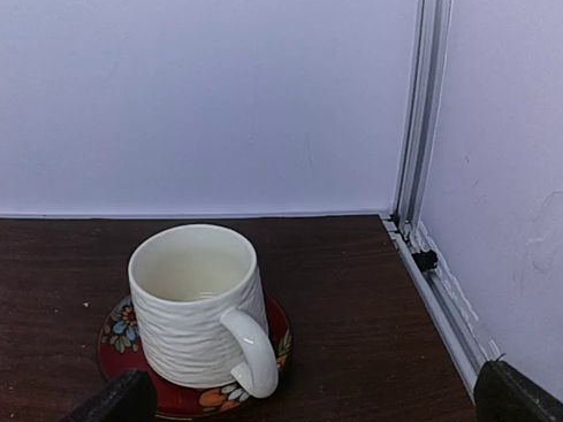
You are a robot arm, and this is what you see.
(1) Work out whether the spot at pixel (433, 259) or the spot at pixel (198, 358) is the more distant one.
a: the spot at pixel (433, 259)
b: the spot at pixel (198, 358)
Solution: a
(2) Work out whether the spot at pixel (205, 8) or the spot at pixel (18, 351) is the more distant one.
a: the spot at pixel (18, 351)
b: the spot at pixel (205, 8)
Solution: b
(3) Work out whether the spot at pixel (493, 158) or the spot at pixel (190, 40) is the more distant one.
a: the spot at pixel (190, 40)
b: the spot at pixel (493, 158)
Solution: a
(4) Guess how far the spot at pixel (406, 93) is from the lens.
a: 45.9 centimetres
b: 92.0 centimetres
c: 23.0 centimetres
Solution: a
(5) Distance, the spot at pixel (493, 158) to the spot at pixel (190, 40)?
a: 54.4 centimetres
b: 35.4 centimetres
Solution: b
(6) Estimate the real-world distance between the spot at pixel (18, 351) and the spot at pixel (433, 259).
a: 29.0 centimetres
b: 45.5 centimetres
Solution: b
